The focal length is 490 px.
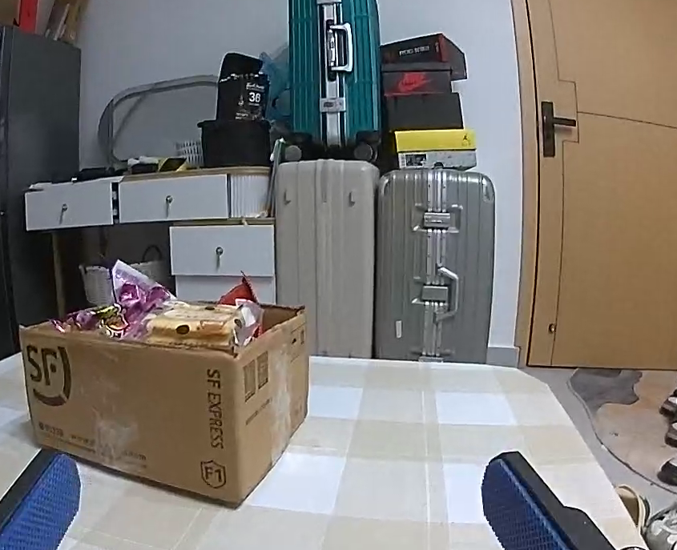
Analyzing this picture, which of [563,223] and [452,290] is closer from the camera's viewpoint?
[452,290]

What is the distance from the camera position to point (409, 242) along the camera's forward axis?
5.101 ft

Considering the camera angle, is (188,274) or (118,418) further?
(188,274)

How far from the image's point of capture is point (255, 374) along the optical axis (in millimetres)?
333

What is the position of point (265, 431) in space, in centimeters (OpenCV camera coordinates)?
(-5.4, 11.9, 35.6)

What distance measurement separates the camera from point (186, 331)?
32.9 centimetres

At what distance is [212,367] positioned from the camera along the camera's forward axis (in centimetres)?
30.1

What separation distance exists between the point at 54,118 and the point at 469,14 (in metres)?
1.979

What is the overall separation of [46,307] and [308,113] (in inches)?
57.50

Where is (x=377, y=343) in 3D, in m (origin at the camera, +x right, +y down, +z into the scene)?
(0.134, 0.230, 1.647)

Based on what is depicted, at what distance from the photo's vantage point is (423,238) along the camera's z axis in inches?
60.73

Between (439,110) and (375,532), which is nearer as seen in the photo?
(375,532)

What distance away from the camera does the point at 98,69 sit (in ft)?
7.011

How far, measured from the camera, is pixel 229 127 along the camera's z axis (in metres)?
1.660

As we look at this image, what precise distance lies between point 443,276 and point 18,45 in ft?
6.707

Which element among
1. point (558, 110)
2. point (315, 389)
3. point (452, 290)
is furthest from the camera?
point (558, 110)

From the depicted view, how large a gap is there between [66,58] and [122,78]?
1.103ft

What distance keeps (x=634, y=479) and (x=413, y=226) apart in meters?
1.026

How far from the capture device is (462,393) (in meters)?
0.537

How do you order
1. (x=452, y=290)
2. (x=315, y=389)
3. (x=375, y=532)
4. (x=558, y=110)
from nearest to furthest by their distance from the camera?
(x=375, y=532) < (x=315, y=389) < (x=452, y=290) < (x=558, y=110)

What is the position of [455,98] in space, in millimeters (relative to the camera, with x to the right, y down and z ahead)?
(424, -627, 1643)

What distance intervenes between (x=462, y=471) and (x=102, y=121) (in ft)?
7.725

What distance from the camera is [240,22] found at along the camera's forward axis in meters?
2.011
